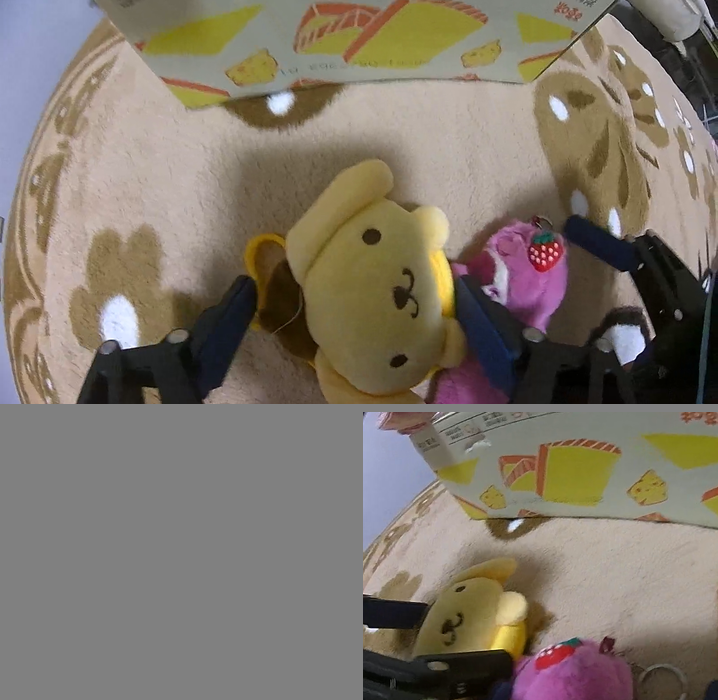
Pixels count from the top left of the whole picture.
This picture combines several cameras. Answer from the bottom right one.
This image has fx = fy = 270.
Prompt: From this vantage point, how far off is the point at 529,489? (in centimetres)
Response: approximately 19.5 cm

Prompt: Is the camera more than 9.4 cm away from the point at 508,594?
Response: yes

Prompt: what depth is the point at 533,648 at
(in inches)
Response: approximately 5.8 in

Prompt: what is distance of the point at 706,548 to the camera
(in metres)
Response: approximately 0.141 m

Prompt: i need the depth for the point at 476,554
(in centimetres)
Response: approximately 23.1 cm

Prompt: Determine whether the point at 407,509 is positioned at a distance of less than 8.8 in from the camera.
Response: no

